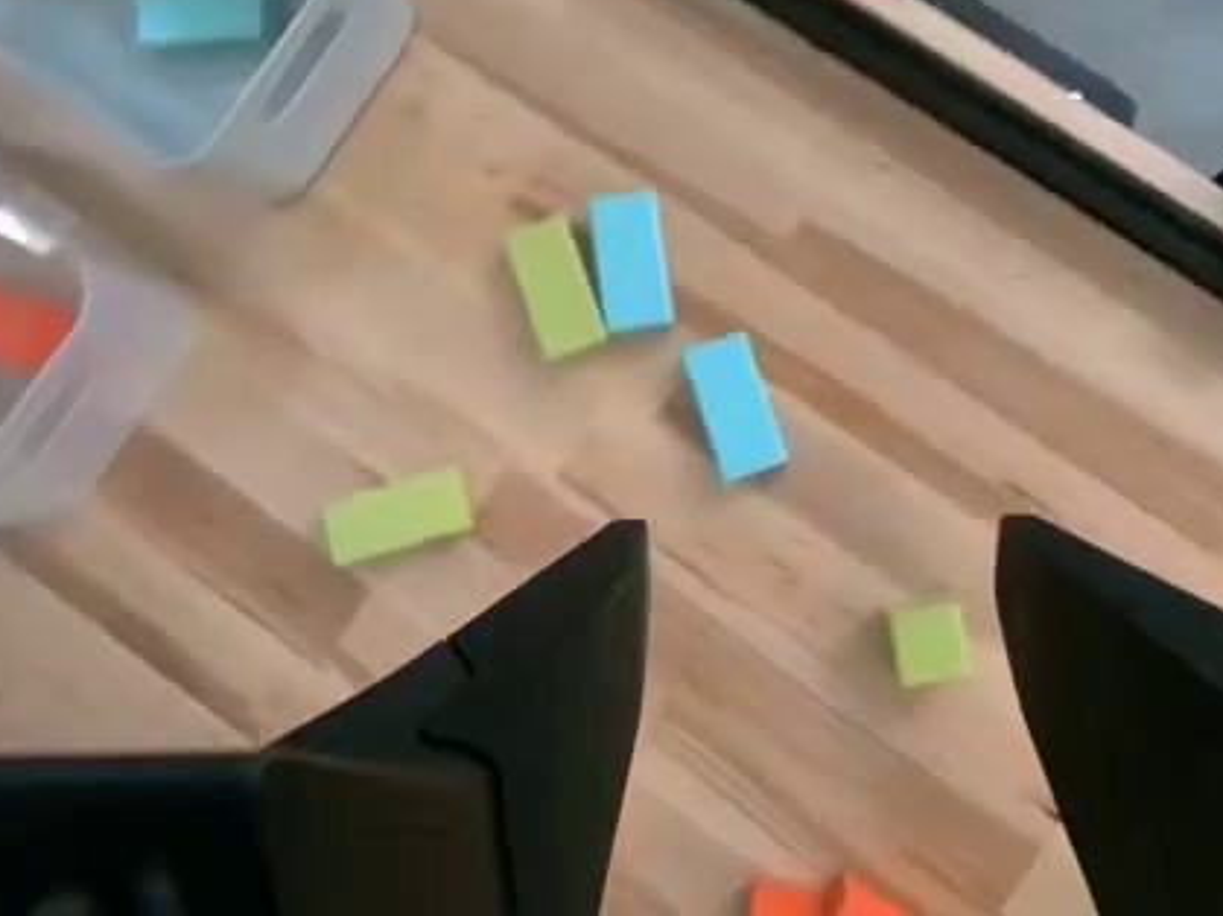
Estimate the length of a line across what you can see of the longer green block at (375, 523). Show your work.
Physical size ≈ 6.9 cm
Endpoints: (321, 540), (472, 494)
Size in the image = √((472 - 321)² + (540 - 494)²) = 158 px
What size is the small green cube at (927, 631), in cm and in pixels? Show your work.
Physical size ≈ 3.4 cm
Endpoints: (922, 602), (938, 685)
Size in the image = √((938 - 922)² + (685 - 602)²) = 85 px
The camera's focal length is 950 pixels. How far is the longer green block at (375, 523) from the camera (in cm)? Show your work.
Depth = focal length · physical size / size in the image = 950 · 6.9 / 158 = 41.5 cm
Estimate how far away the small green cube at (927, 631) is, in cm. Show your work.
Depth = focal length · physical size / size in the image = 950 · 3.4 / 85 = 38.0 cm
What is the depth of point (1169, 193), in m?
0.413
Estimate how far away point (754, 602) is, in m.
0.422
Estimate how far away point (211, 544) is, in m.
0.436
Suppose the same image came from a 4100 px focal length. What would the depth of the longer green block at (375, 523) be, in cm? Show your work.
Depth = focal length · physical size / size in the image = 4100 · 6.9 / 158 = 179.1 cm
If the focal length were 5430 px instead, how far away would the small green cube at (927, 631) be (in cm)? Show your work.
Depth = focal length · physical size / size in the image = 5430 · 3.4 / 85 = 217.2 cm
